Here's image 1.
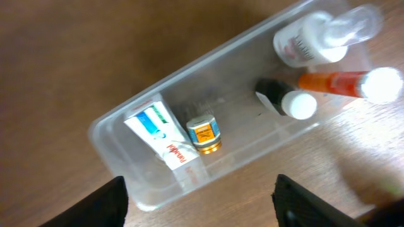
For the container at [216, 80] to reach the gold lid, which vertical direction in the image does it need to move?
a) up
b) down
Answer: b) down
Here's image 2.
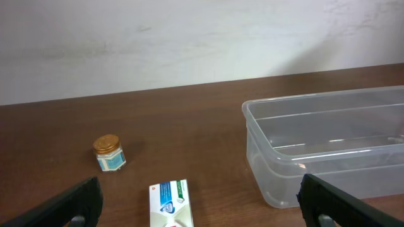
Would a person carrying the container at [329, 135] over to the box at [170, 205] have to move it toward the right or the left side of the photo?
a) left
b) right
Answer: a) left
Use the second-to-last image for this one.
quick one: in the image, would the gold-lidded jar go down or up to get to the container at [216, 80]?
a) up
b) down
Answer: a) up
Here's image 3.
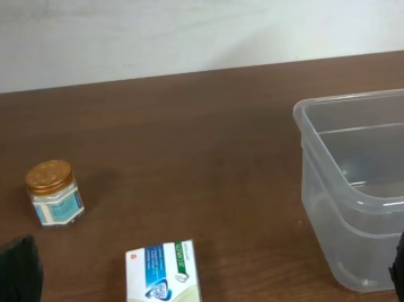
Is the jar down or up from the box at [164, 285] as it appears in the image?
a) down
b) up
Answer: b) up
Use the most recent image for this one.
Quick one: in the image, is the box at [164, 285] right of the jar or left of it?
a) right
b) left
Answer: a) right
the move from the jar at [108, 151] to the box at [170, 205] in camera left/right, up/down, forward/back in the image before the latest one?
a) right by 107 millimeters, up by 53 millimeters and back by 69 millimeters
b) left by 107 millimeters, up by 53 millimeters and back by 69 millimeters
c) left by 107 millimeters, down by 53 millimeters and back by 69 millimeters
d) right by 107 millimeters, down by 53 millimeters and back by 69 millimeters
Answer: d) right by 107 millimeters, down by 53 millimeters and back by 69 millimeters
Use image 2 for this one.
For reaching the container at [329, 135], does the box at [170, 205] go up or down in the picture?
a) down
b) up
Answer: b) up
